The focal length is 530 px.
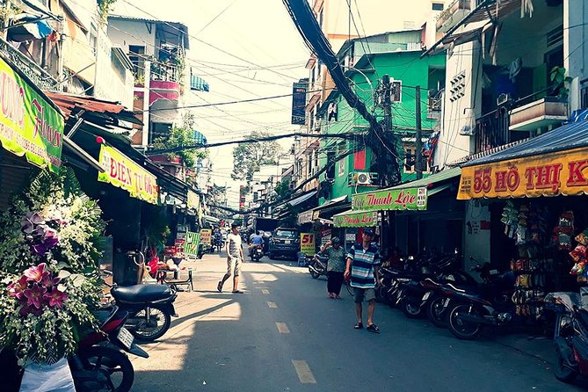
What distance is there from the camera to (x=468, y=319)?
8.85 metres

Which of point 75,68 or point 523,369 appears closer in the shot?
point 523,369

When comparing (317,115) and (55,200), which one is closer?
(55,200)

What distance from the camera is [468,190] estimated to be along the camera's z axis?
8719 millimetres

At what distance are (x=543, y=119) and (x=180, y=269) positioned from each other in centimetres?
986

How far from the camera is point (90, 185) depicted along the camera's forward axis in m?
9.70

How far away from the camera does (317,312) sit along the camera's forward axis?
11.5 m

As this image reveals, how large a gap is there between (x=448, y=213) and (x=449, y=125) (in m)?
2.66

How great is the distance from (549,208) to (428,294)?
107 inches

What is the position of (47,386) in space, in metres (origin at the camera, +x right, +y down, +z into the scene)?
(-1.99, 1.54, 4.31)

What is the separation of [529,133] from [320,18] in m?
26.2

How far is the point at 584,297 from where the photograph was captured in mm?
6938

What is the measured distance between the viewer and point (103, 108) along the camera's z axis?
7.09 meters

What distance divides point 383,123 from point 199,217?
927 centimetres

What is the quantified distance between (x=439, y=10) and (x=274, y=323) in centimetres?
2912

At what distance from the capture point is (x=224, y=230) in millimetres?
49094

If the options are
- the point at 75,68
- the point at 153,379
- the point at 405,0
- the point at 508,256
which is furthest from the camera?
the point at 405,0

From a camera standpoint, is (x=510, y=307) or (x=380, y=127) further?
(x=380, y=127)

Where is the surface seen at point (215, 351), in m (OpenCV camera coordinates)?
(-1.10, 2.18, 7.50)

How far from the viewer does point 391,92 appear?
1836cm

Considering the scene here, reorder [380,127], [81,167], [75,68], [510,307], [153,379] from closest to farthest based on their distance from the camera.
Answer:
[153,379] < [81,167] < [510,307] < [75,68] < [380,127]

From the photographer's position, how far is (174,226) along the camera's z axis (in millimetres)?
30281

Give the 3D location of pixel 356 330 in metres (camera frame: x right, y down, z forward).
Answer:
(1.11, 2.38, 9.49)
